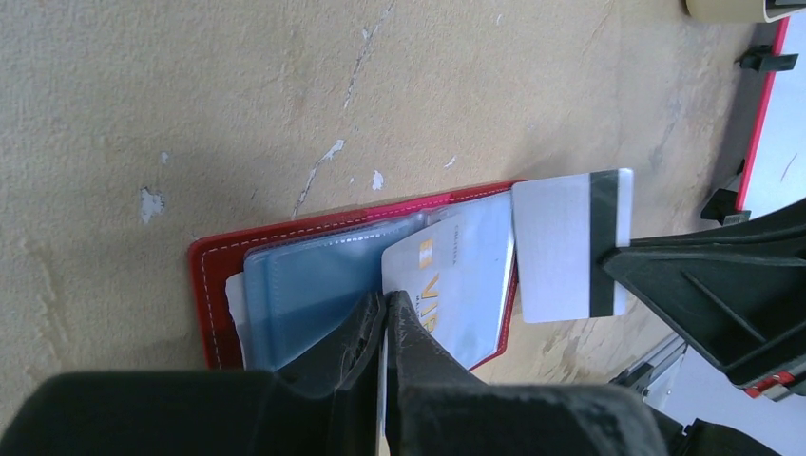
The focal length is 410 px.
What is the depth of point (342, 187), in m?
0.138
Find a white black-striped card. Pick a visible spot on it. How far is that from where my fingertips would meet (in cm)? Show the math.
Where the fingertips would meet: at (387, 301), depth ≈ 14.8 cm
White black-striped card: at (572, 209), depth ≈ 19.4 cm
Forward = object depth - fingertip depth = 19.4 - 14.8 = 4.6 cm
Right of the fingertips ≈ 8.6 cm
Down from the fingertips ≈ -3.6 cm
Distance = sqrt(forward^2 + right^2 + down^2) = sqrt(4.6^2 + 8.6^2 + (-3.6)^2) = 10.4 cm
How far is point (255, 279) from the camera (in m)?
0.123
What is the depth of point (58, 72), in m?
0.084
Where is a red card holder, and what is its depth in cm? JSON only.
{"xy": [217, 252], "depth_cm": 11.5}
